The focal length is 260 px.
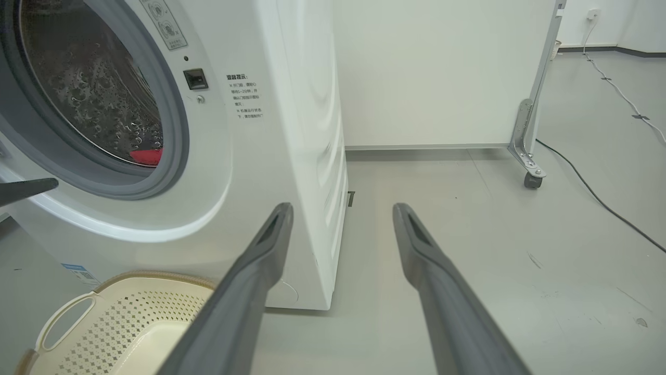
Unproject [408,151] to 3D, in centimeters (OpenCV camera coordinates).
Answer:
(30.1, -21.8, 98.9)

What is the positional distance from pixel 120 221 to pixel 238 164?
0.278 metres

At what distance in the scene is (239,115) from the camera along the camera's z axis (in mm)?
275

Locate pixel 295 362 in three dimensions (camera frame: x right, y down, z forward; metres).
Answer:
(-0.064, 0.274, 0.445)

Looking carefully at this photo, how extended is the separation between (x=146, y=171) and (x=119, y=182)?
42mm

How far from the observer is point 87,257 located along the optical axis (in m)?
0.477

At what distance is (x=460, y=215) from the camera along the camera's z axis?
67.9cm

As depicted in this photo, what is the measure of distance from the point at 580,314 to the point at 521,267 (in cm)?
12.4

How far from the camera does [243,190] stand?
1.100ft

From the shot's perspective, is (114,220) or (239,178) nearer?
(239,178)

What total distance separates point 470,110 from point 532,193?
301 mm

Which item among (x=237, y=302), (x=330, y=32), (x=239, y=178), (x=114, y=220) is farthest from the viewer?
(x=330, y=32)

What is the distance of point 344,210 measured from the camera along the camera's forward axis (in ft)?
2.380

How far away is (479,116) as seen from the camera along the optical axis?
0.768 m

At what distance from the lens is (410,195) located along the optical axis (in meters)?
0.773

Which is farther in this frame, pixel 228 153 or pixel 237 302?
pixel 228 153

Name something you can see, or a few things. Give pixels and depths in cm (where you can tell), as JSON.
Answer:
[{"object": "black cable", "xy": [611, 210]}, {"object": "white cable", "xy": [619, 91]}, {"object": "castor", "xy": [531, 180], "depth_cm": 70.5}]

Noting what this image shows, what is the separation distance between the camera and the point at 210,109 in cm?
28.9
